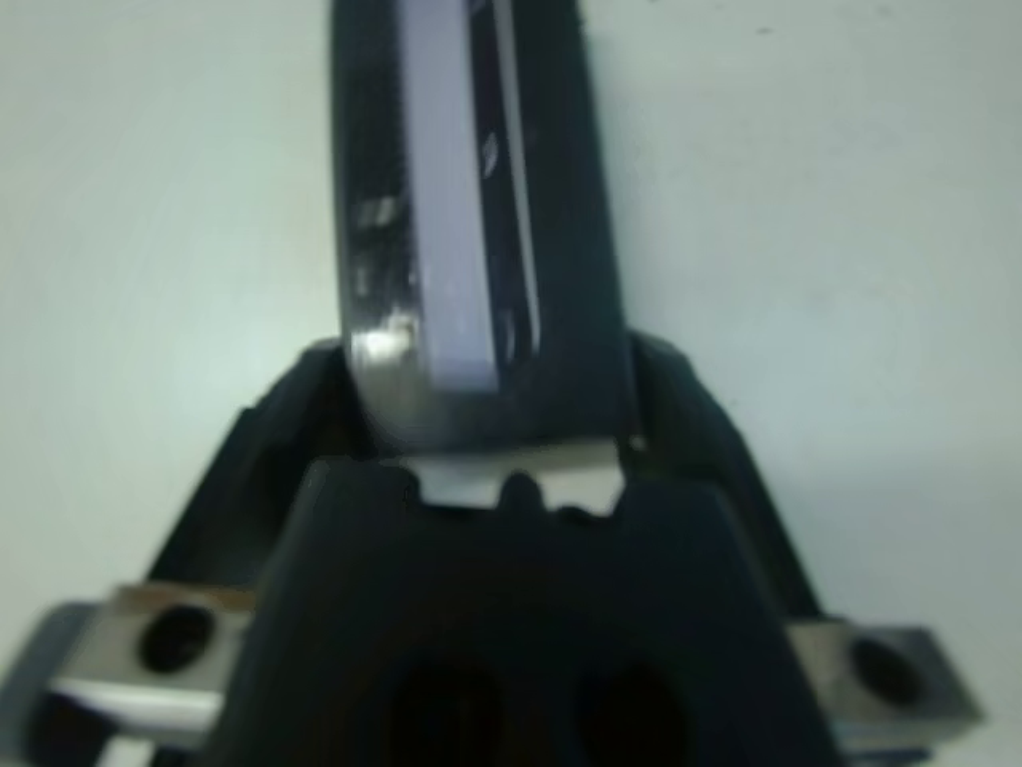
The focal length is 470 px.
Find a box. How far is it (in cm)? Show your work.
Position in the image: (484, 323)
Edge pixels: (339, 231), (608, 208)
Span in pixels = sqrt((608 - 339)^2 + (231 - 208)^2) = 270 px
Real span: about 5.6 cm
Distance = focal length * real span / span in pixels = 470 * 5.6 / 270 = 9.7 cm
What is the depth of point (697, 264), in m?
0.125
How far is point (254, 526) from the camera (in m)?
0.071
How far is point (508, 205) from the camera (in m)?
0.095
